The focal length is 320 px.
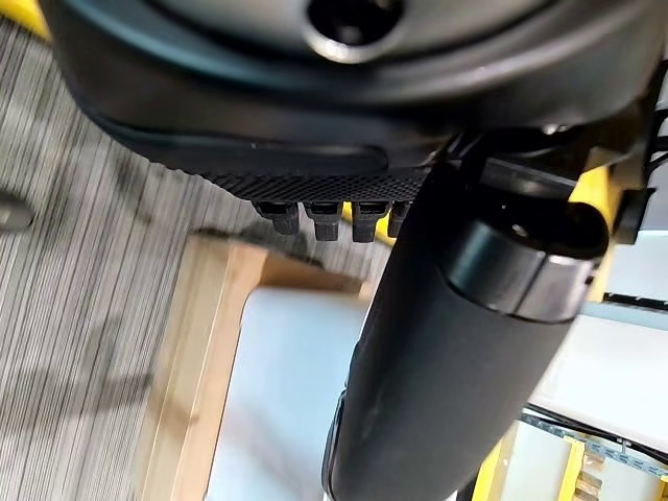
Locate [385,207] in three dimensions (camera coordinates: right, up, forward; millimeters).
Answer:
(18, 27, 152)

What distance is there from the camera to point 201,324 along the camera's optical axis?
57.9cm

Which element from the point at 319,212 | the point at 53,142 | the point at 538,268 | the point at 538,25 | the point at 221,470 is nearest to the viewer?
the point at 538,25

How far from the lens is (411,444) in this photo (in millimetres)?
100

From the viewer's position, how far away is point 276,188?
4.02 inches

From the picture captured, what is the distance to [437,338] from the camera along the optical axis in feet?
0.27

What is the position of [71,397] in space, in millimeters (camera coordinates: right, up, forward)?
(-499, -242, 572)

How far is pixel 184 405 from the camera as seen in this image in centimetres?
56.9

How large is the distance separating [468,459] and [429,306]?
0.06 m

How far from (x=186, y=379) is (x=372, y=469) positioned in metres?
0.58

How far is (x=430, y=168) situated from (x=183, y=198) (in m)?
0.67

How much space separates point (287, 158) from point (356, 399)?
0.08 m

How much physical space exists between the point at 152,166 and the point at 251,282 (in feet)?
0.92

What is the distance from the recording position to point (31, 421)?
0.54 metres

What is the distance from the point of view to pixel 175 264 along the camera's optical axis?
0.65 metres

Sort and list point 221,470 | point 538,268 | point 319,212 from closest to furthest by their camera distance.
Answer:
point 538,268
point 319,212
point 221,470

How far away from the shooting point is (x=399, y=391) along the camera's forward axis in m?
0.09

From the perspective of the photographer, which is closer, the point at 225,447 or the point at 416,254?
the point at 416,254

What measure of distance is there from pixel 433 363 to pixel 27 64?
2.249 ft

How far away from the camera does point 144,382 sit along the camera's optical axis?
2.155 feet

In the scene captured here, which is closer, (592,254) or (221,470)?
(592,254)

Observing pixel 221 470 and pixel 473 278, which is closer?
pixel 473 278

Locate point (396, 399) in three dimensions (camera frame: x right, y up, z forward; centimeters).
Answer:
(1.5, -4.1, 9.5)
